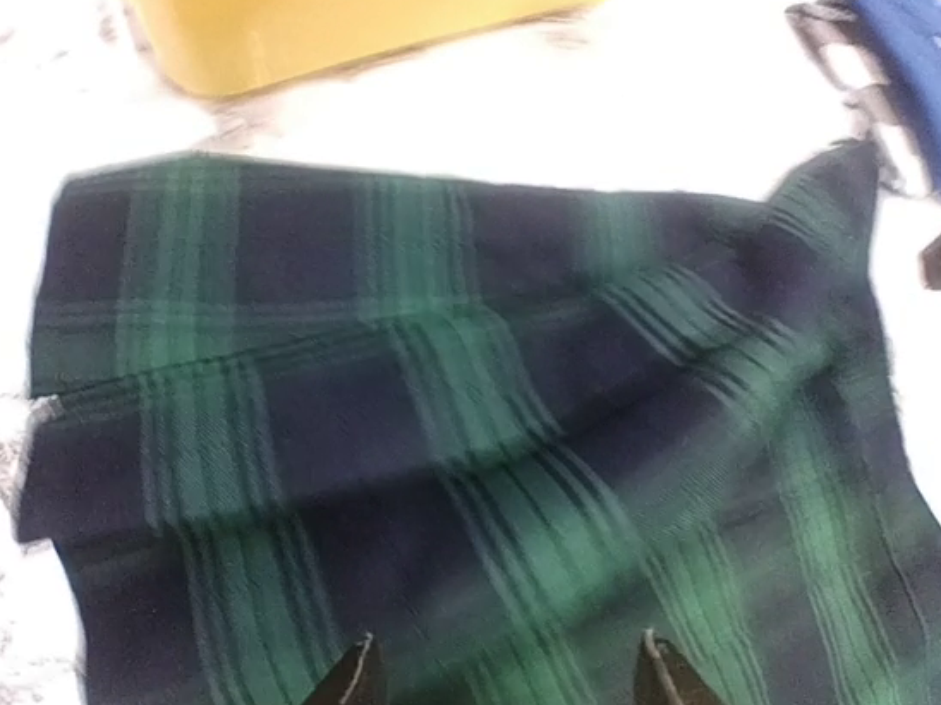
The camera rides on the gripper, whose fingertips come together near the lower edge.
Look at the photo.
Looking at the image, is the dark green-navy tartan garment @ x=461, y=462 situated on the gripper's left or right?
The answer is left.
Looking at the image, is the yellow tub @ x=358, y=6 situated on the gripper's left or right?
The answer is left.
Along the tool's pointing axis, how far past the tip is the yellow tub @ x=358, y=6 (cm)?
The yellow tub @ x=358, y=6: 18.8 centimetres.
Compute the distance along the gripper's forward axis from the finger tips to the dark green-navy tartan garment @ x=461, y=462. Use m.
Close to 0.075 metres.
